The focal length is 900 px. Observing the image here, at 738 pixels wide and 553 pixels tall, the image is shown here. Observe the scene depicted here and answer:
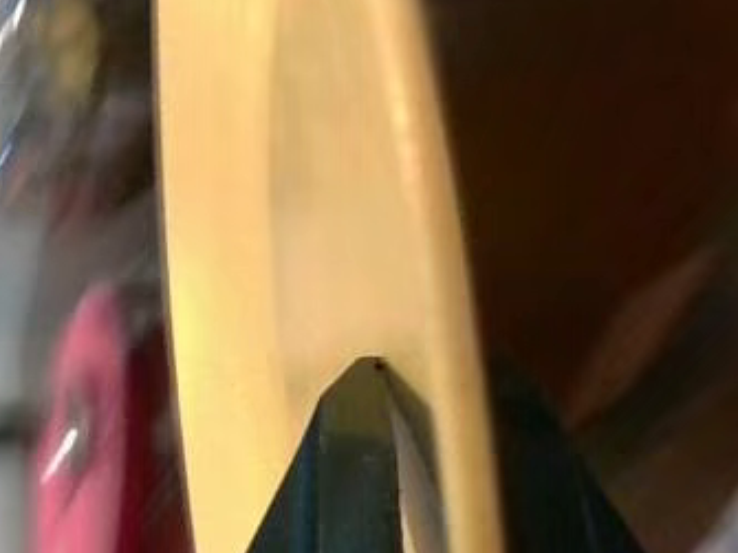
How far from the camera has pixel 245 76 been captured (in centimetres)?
18.4

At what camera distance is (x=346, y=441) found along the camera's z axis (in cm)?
8.4

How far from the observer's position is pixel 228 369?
209mm

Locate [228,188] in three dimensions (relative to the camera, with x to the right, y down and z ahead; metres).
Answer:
(-0.032, -0.020, 0.203)

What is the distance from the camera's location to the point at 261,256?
0.19 meters

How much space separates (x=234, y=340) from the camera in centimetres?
20.5

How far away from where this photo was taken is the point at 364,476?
0.262ft

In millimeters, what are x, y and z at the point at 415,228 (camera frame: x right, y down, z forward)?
(3, -4, 66)

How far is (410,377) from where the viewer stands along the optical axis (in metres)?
0.10

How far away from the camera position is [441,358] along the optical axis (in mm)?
66

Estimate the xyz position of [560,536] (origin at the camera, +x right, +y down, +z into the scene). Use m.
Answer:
(0.016, 0.022, 0.075)

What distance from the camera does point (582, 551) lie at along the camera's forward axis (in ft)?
0.24
